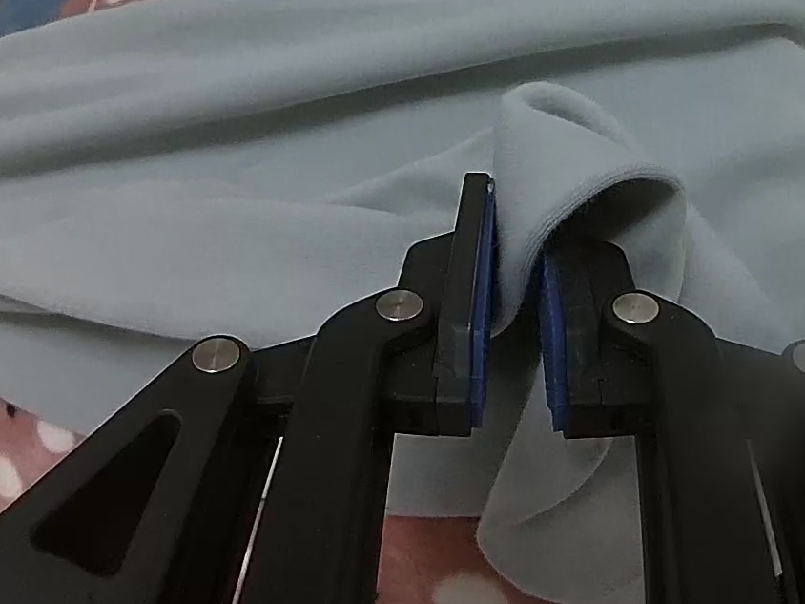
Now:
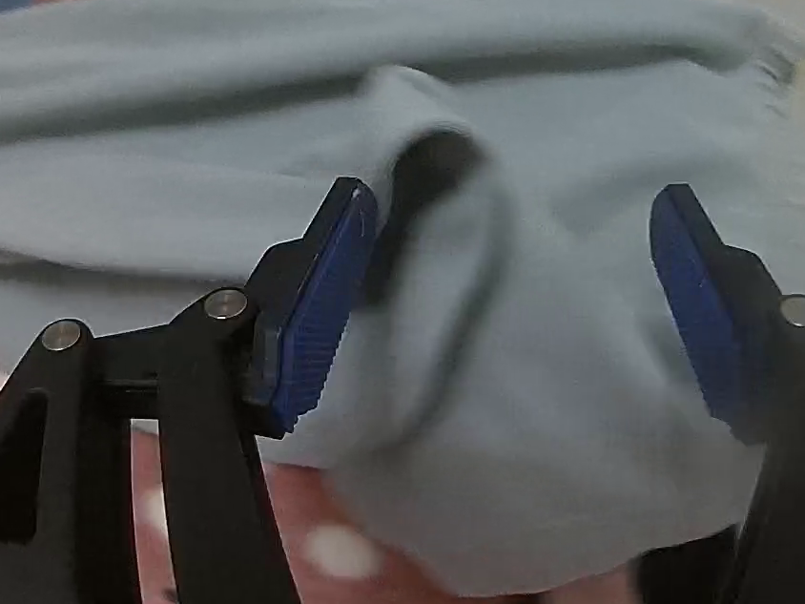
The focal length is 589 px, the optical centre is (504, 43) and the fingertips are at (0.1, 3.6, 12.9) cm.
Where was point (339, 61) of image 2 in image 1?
[421, 60]
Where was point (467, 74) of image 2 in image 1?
[566, 66]
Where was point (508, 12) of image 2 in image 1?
out of view
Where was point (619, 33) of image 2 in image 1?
[718, 14]
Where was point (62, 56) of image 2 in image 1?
[99, 73]
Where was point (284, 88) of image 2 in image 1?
[359, 93]
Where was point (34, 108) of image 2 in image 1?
[72, 132]
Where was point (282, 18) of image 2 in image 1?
[346, 17]
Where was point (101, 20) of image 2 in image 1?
[139, 31]
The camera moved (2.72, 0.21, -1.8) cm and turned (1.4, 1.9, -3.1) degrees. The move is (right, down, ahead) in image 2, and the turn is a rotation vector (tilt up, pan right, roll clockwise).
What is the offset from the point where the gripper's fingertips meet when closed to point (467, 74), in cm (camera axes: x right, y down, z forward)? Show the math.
In image 1: (566, 66)
Lens distortion: small
Without the rotation = (566, 66) rotated by (-1.4, -1.9, 3.1) degrees = (545, 83)
Disparity in x = 545 − 467 = 78 px
Pixels from centre = 545 − 504 = 41 px
Depth = (focal length × move right − pixels from centre × move ahead) ÷ disparity = (589 × 2.72 − 41 × (-1.8)) ÷ 78 = (1602.08 − (-73.8)) ÷ 78 = 1675.88 ÷ 78 = 21.5 cm
Right of the camera = (x − centre x) × depth ÷ focal length = (467 − 504) × 21.5 ÷ 589 = -1.4 cm
Down from the camera = (y − centre y) × depth ÷ focal length = (74 − 43) × 21.5 ÷ 589 = 1.1 cm
From the fingertips = (right, down, depth) − fingertips = (-1.4, 1.1, 21.5) − (0.1, 3.6, 12.9) = (-1.5, -2.5, 8.6) cm
Between the fingers? no
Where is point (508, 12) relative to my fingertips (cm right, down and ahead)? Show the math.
In image 1: out of view, so can't triangulate
Depth ≈ 23.3 cm
Right of the camera = (x − centre x) × depth ÷ focal length = (508 − 504) × 23.3 ÷ 589 = 0.2 cm
Down from the camera = (y − centre y) × depth ÷ focal length = (12 − 43) × 23.3 ÷ 589 = -1.2 cm
From the fingertips = (right, down, depth) − fingertips = (0.2, -1.2, 23.3) − (0.1, 3.6, 12.9) = (0.1, -4.8, 10.4) cm
Between the fingers? no
